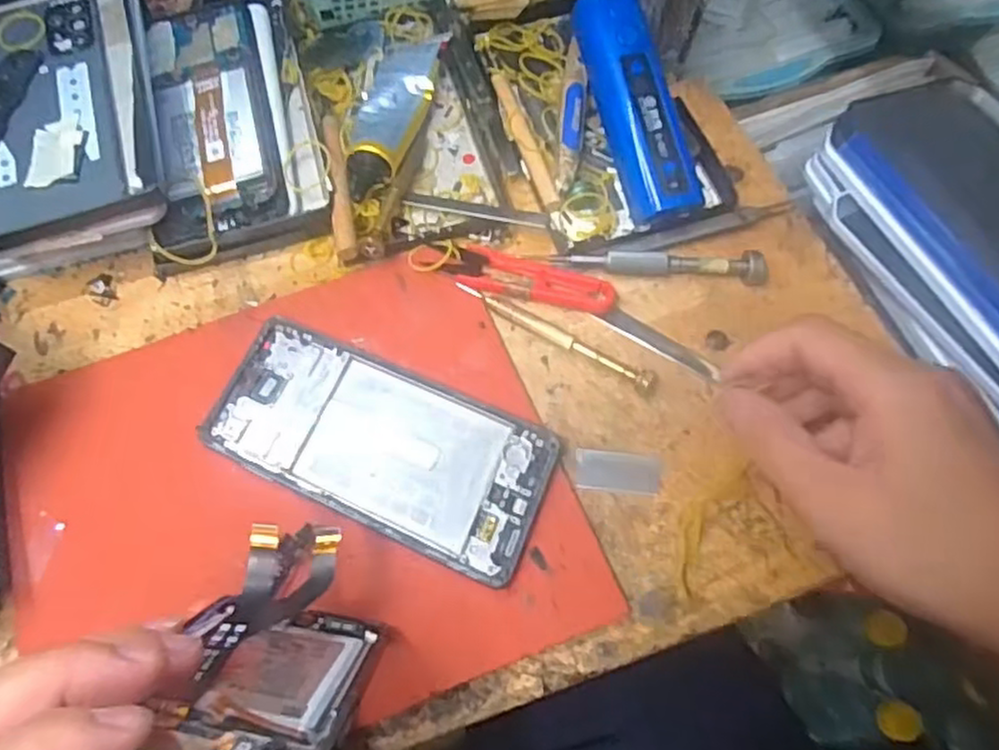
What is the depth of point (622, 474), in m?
0.336
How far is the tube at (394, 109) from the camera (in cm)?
43.4
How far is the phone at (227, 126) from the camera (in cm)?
42.0
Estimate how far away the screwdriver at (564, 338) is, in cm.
37.0
